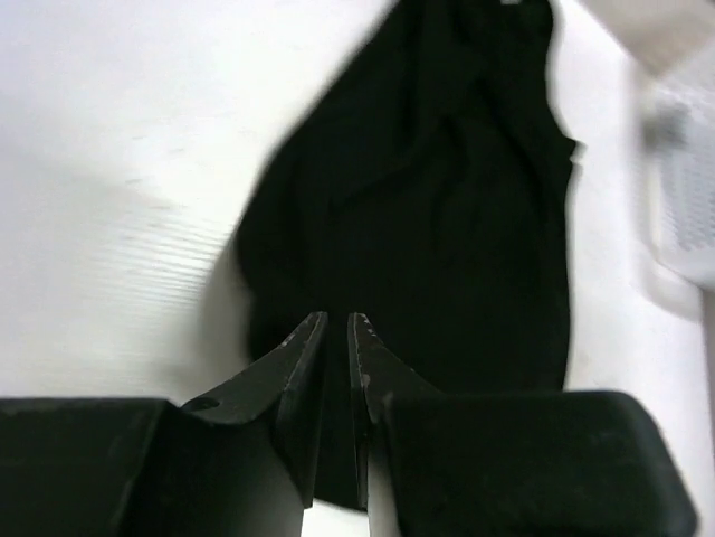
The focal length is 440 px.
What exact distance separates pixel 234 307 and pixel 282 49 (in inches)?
6.59

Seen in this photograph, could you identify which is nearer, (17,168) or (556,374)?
(17,168)

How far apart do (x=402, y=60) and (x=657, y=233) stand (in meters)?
0.450

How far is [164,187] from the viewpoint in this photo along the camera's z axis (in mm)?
226

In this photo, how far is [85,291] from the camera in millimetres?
200

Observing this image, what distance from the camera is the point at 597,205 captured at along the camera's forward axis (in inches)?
19.52

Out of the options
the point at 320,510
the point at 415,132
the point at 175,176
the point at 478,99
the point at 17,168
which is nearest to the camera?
the point at 17,168

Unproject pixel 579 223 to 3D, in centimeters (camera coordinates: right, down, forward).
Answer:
(24.8, -5.6, 46.7)

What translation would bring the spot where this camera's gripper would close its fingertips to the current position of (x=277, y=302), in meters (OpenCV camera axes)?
(-0.036, -0.001, 0.098)

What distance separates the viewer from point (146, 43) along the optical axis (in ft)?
0.751

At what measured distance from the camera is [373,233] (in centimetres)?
29.8

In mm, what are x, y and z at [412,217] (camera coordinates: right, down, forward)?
(47, -42, 322)

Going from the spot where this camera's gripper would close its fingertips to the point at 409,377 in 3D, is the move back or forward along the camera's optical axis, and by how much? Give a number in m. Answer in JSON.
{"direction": "back", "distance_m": 0.060}

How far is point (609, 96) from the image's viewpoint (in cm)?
55.2

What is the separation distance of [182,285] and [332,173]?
0.389 feet

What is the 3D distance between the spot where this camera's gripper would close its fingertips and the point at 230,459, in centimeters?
10.0

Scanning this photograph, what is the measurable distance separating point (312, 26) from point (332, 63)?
0.027 metres

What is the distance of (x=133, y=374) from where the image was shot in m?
0.207

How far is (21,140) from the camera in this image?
0.632 feet

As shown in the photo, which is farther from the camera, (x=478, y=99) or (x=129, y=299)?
(x=478, y=99)

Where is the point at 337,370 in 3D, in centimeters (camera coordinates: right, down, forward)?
(-0.7, 5.8, 26.4)

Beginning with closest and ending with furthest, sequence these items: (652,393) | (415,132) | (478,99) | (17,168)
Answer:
(17,168)
(415,132)
(478,99)
(652,393)

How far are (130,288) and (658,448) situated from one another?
0.221 meters

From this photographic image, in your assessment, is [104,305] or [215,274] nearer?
[104,305]

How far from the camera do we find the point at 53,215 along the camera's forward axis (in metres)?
0.196

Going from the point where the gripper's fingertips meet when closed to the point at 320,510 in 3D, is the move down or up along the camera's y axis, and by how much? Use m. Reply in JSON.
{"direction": "down", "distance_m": 0.121}

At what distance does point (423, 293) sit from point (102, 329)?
207mm
